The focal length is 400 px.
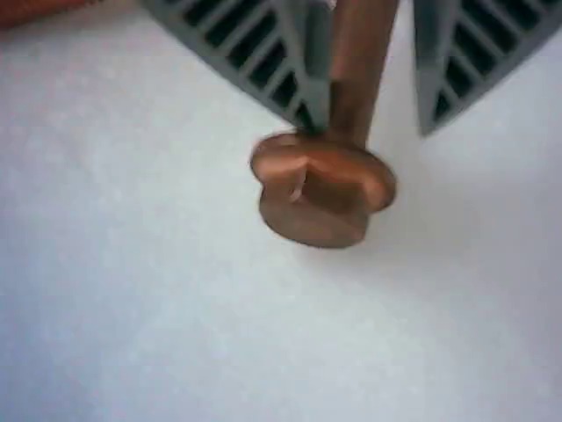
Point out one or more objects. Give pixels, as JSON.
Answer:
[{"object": "copper bolt", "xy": [321, 189]}]

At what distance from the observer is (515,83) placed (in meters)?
0.129
